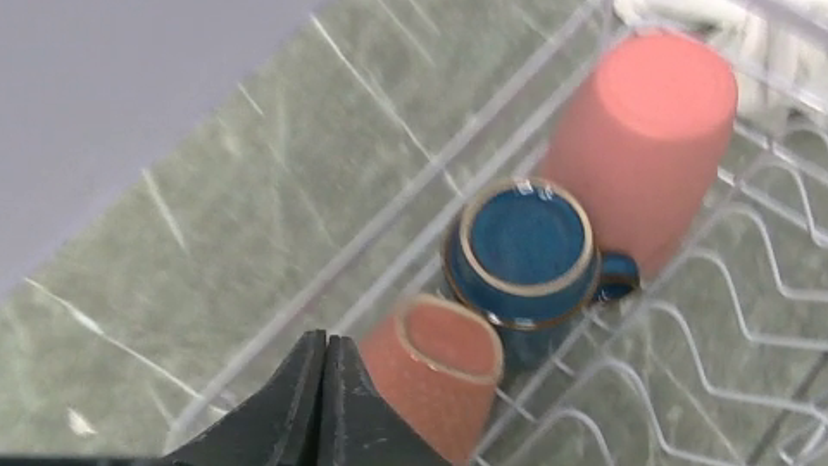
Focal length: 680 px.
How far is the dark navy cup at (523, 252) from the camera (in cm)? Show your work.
Physical size ~ 6.0 cm
Opposite edges: (479, 195), (573, 316)
Apparent size = sqrt((573 - 479)**2 + (316 - 195)**2) = 153 px
Depth = focal length * physical size / apparent size = 680 * 6.0 / 153 = 26.7 cm
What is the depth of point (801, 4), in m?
0.37
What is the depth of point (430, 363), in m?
0.23
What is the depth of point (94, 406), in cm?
35.5
